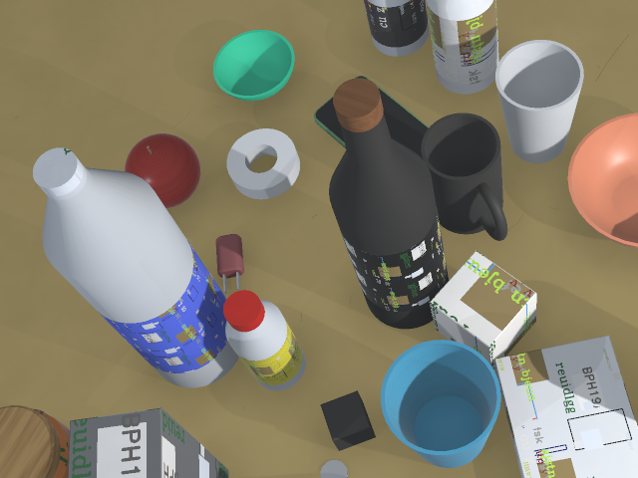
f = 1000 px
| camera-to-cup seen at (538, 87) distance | 36 in |
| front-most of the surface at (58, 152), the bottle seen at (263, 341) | the surface at (58, 152) |
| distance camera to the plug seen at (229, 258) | 36 in |
